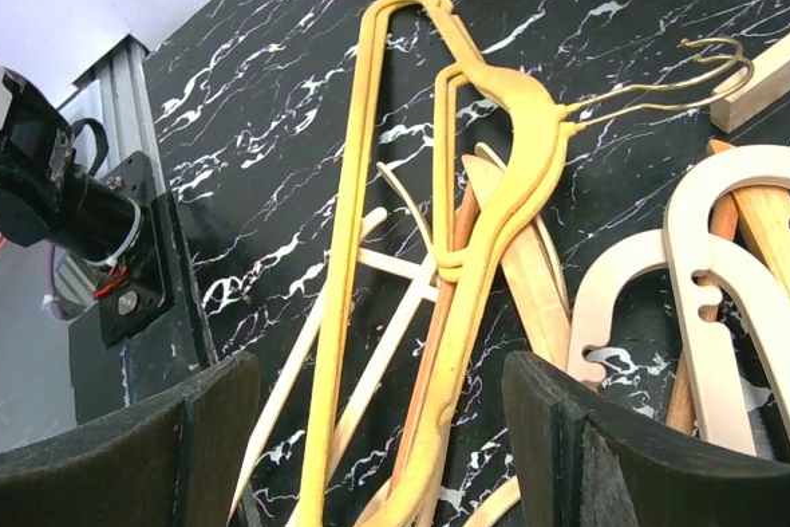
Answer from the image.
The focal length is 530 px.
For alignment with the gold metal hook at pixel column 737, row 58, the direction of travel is right.
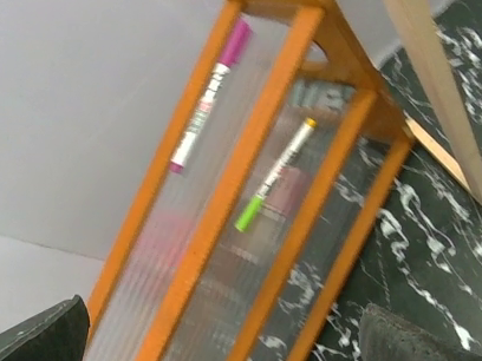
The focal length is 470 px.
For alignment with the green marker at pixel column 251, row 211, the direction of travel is right.
